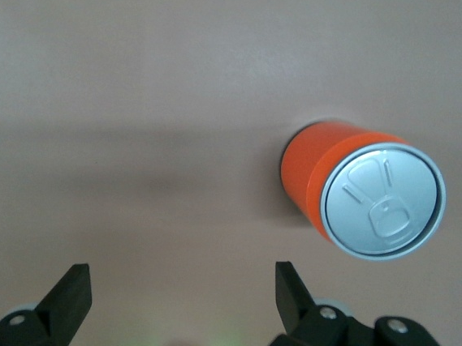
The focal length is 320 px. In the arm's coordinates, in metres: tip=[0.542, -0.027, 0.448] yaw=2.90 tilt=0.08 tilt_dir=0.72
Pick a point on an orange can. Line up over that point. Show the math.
Orange can: at (348, 188)
Where the gripper would land: (206, 141)
Offset right in the picture ≈ 0.193 m
Offset up in the picture ≈ -0.037 m
Picture right, in the arm's axes = (cos(yaw), sin(yaw)) = (cos(2.90), sin(2.90)) = (-0.971, 0.239)
Picture up, in the arm's axes = (-sin(yaw), cos(yaw)) = (-0.239, -0.971)
Move = offset right * picture right + offset up * picture up = 0.193 * (-0.971, 0.239) + (-0.037) * (-0.239, -0.971) = (-0.179, 0.082) m
Goal = tip + move = (0.542, -0.027) + (-0.179, 0.082) = (0.363, 0.055) m
Length of the move = sqrt((-0.179)^2 + 0.082^2) = 0.197 m
Already lined up (within 0.02 m)? 0.197 >= 0.02, so no
